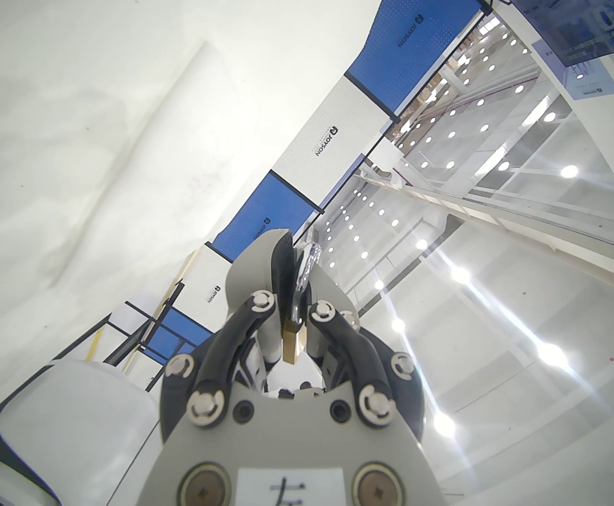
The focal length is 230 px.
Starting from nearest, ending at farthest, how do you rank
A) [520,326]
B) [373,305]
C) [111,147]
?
1. [111,147]
2. [520,326]
3. [373,305]

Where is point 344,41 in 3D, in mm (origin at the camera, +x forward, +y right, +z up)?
(350, 73, 340)

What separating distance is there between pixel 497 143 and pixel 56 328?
13.478m

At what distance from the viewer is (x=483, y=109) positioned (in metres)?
10.866

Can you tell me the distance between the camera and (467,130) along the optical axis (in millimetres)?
11273

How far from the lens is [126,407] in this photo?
37.4cm

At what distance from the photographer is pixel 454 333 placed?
786.3 centimetres

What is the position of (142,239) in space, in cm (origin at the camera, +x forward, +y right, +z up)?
(23.3, -16.2, 1.5)

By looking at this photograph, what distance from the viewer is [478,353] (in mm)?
7005

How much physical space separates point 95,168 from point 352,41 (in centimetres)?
47.3

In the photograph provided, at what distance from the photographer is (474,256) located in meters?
8.597

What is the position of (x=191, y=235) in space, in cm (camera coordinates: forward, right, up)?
(38.2, -18.0, 3.2)

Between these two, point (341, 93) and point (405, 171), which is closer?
point (341, 93)

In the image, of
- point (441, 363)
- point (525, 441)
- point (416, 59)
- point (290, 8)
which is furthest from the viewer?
point (441, 363)

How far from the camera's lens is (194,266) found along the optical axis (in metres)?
4.290

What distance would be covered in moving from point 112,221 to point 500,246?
10.764 metres

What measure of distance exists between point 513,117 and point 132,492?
1425.9 cm

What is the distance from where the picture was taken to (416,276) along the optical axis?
1025.8 centimetres

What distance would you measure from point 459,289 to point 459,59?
567.74 inches

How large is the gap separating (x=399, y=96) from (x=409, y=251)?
31.413 feet

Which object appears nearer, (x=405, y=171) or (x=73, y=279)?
(x=73, y=279)

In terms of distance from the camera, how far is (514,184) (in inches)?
326.14

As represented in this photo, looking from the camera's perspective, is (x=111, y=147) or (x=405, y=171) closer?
(x=111, y=147)
